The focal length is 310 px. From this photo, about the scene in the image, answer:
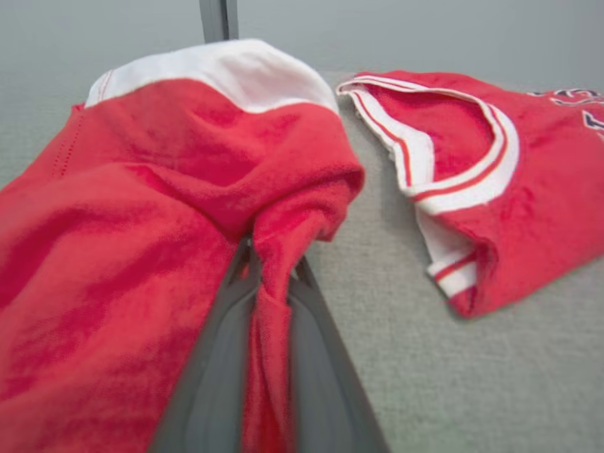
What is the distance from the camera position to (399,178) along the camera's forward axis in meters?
0.154

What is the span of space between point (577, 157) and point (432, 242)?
10.2cm

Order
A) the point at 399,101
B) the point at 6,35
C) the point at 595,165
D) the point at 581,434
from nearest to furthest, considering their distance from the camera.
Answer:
the point at 581,434, the point at 595,165, the point at 399,101, the point at 6,35

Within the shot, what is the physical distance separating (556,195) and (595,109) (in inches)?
4.76

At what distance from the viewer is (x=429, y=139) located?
181 mm

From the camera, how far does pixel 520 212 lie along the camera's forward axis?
0.153m

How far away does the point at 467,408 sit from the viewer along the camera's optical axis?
0.115m

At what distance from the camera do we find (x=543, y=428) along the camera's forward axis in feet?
0.372

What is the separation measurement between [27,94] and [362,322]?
1.067ft

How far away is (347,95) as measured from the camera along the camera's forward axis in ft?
0.840

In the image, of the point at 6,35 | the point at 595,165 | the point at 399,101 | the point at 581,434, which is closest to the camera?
the point at 581,434

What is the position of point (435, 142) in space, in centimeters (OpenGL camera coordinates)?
(7.4, 4.8, -18.0)

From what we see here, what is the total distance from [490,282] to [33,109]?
0.322 m

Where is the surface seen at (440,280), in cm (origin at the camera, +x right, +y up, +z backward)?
(6.0, -2.3, -14.2)

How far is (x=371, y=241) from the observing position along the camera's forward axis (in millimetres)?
157

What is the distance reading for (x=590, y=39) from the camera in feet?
1.736

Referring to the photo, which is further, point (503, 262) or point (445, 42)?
point (445, 42)

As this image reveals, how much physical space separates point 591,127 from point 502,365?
0.177m

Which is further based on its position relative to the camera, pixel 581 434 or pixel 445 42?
pixel 445 42

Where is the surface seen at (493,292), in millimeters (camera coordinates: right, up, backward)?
(76, -26, -129)

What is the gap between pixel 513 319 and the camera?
13.9 cm

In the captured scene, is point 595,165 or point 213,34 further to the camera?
point 213,34

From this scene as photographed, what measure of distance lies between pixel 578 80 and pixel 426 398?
0.729 meters
